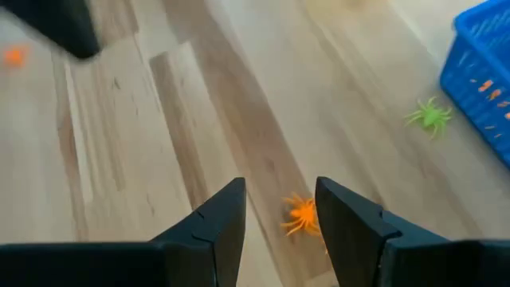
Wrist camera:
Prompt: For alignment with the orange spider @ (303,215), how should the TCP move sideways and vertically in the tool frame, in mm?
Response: right: 21, down: 57

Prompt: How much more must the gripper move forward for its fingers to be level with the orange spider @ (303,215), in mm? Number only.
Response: 60

